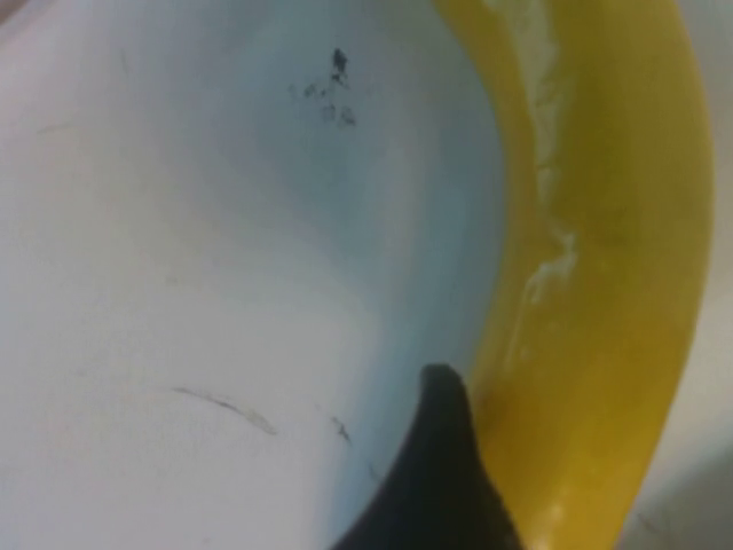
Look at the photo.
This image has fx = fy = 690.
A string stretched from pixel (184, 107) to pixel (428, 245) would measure 64 millimetres.
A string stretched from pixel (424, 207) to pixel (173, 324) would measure 64 millimetres.
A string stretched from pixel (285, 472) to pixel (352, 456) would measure 16 millimetres.
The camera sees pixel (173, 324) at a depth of 161 millimetres.
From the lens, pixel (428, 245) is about 158 millimetres away.
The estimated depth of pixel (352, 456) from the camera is 162 millimetres.
